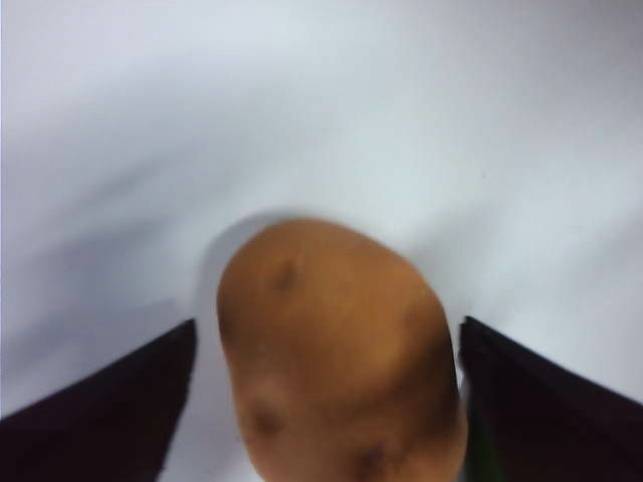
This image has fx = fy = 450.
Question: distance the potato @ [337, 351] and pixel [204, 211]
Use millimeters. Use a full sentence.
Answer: The 3D distance between the potato @ [337, 351] and pixel [204, 211] comes to 73 mm.

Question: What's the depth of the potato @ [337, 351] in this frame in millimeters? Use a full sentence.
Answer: In this image, the depth of the potato @ [337, 351] is roughly 113 mm.

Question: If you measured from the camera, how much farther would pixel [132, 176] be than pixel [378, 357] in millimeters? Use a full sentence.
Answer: The camera's distance to pixel [132, 176] is greater than its distance to pixel [378, 357] by 39 mm.

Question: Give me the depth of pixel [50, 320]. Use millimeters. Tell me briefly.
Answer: The camera is separated from pixel [50, 320] by 150 mm.

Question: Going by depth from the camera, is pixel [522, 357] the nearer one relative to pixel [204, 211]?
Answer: Yes.

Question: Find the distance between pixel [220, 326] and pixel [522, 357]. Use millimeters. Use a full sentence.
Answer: A string stretched from pixel [220, 326] to pixel [522, 357] would measure 79 mm.

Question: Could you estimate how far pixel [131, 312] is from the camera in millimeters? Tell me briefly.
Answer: The scene depth at pixel [131, 312] is 154 mm.

